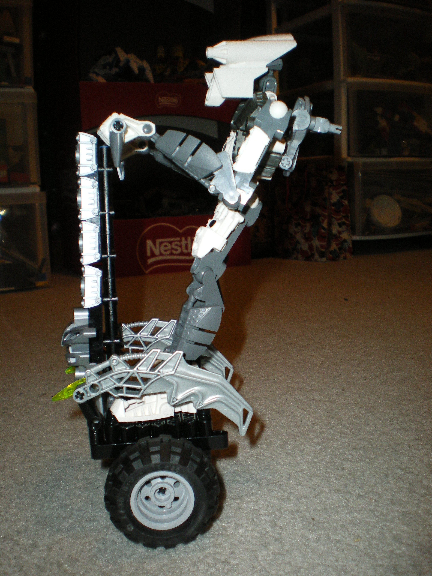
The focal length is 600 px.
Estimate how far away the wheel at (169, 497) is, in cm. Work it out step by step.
Opposite edges: (104, 489), (219, 489)
Real span ≈ 5.7 cm
Span in pixels = 219 − 104 = 115 px
Depth = focal length × real span ÷ span in pixels = 600 × 5.7 ÷ 115 = 29.7 cm
